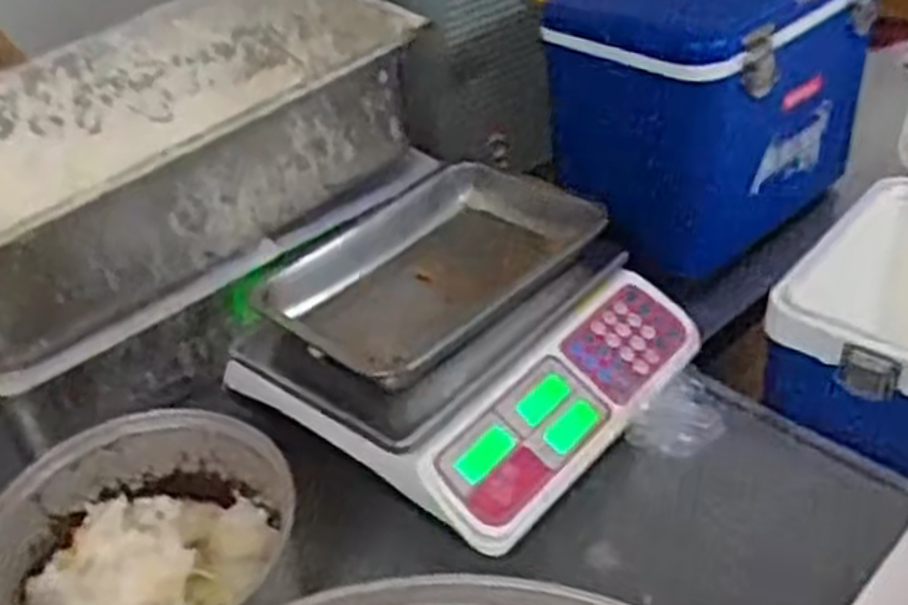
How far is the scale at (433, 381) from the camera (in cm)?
94.3
